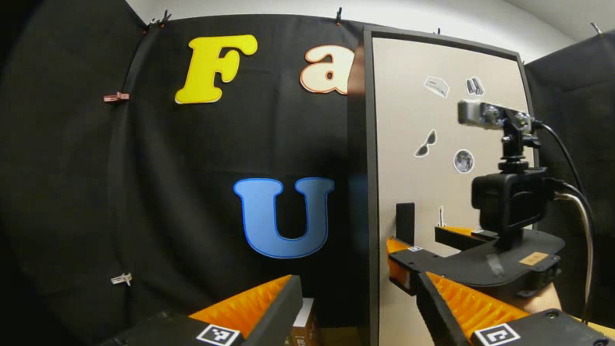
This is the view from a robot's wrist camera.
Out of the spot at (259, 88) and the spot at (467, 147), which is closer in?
The spot at (467, 147)
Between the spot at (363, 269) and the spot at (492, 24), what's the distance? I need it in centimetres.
185.5 cm
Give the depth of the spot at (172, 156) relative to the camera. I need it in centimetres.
77.0 cm
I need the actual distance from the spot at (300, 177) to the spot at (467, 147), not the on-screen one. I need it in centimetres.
54.2 cm
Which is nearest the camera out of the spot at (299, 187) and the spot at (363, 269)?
The spot at (363, 269)
